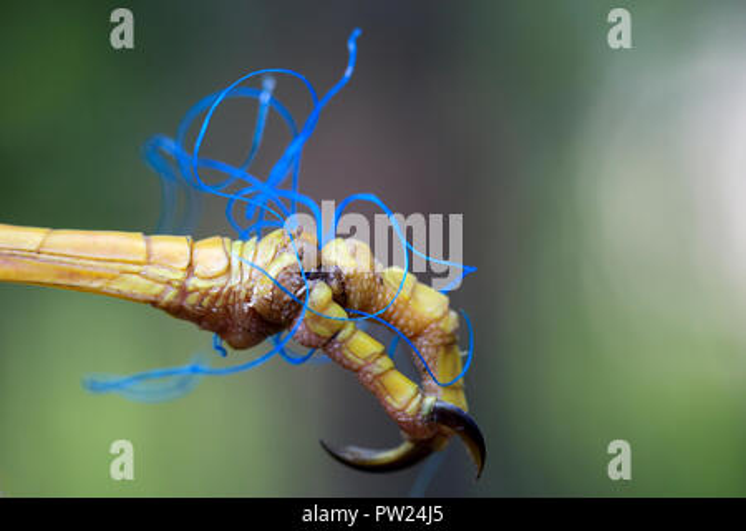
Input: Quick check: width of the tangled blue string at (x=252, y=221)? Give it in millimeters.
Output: The tangled blue string at (x=252, y=221): about 45 millimeters.
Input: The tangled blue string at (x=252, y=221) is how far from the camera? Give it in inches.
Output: The camera is 6.2 inches from the tangled blue string at (x=252, y=221).
